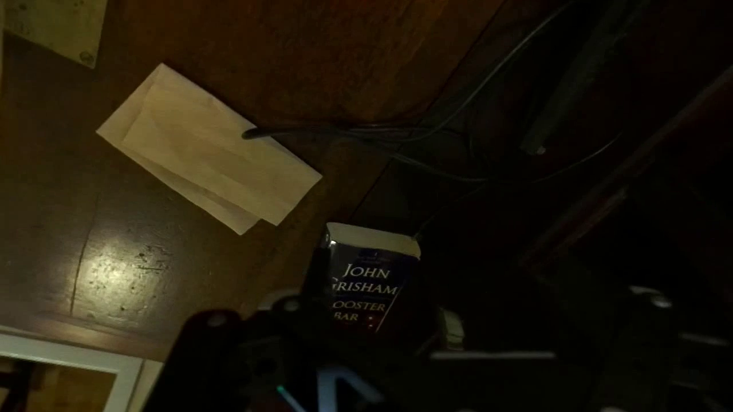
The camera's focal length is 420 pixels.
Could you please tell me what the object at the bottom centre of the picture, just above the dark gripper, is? It is a thick paperback book with a dark cover.
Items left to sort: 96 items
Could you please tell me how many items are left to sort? There are 96 items left to sort.
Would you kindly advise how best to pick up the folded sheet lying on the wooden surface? Pinch one edge gently.
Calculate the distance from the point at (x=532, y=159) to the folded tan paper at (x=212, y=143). It comes to 0.323 m.
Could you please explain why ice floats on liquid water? Ice floats because it is less dense than liquid water.
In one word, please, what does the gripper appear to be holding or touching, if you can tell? Unclear
